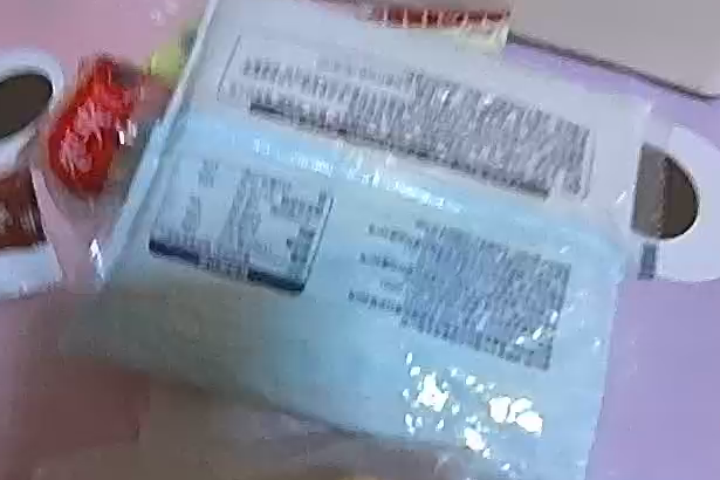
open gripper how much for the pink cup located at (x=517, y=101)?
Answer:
No pink cup visible.
Can you see a blue bag?
Answer:
Yes.
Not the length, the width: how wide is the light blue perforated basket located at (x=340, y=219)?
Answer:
Not in view.
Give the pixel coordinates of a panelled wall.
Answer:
Panelled wall not found.
